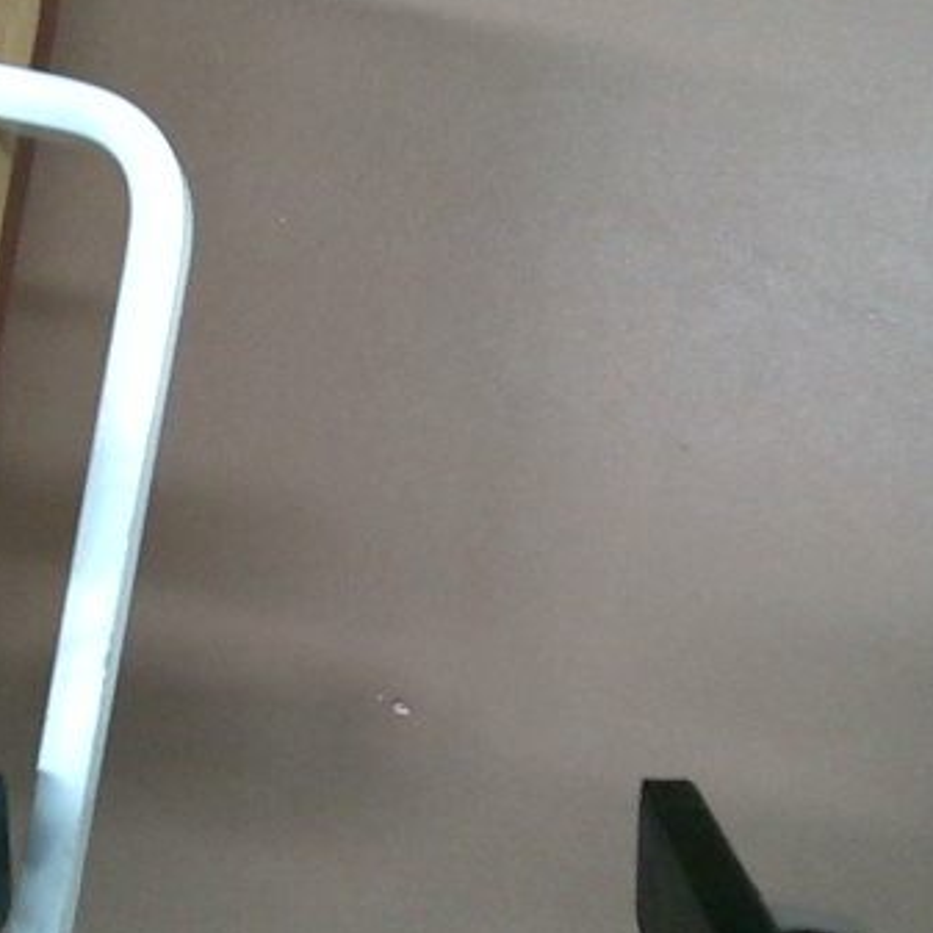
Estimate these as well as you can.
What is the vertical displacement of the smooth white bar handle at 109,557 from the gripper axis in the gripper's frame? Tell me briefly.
Looks like 48 mm up.
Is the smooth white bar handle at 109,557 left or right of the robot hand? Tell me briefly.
Left for the smooth white bar handle at 109,557.
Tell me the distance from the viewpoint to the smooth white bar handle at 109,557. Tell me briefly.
Its depth is about 137 mm.
